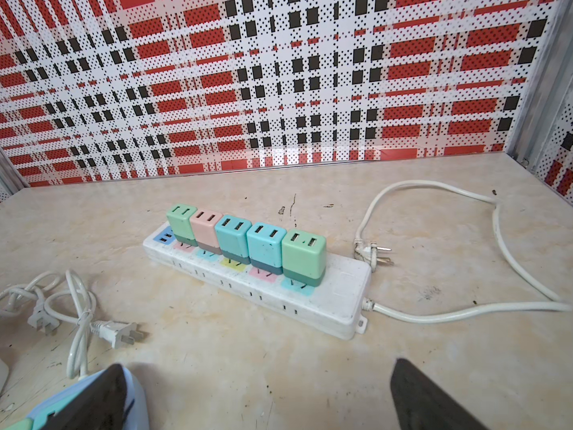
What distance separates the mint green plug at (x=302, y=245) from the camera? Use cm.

26.0 cm.

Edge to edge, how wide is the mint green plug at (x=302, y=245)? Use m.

0.043 m.

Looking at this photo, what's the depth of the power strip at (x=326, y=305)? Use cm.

25.9 cm.

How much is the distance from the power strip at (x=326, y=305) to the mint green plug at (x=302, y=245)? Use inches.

2.3 in.

